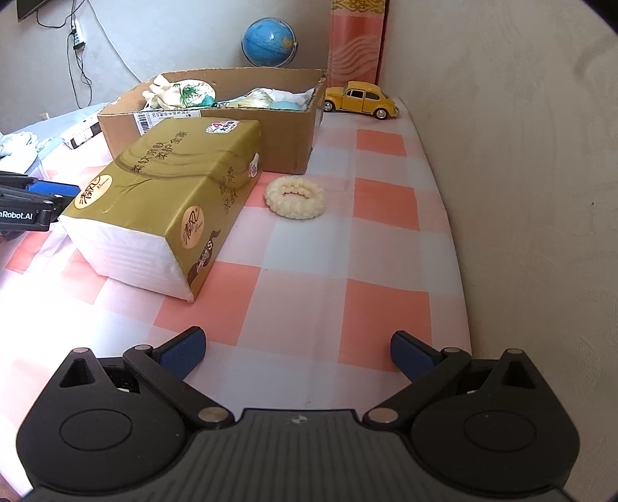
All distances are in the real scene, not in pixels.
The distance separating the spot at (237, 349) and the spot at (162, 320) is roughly 5 centimetres.
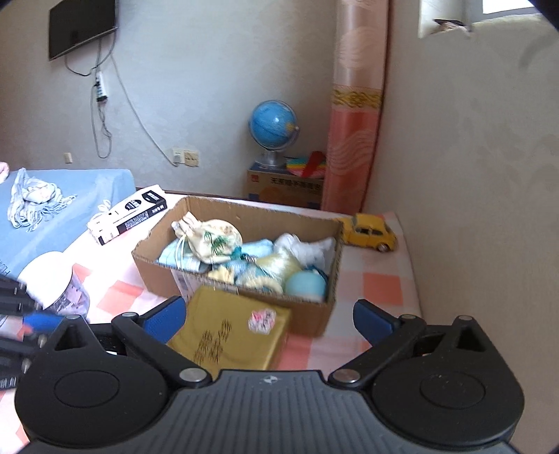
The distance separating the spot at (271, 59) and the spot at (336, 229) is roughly 102 centimetres.
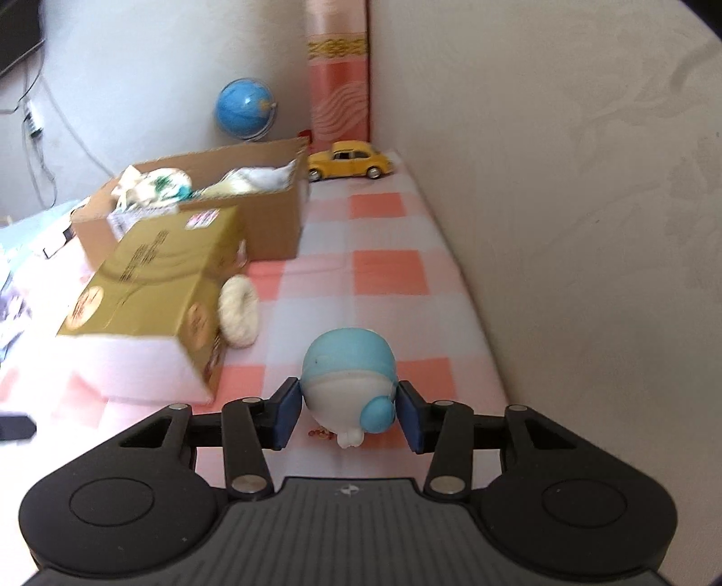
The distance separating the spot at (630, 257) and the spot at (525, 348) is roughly 9 centimetres.
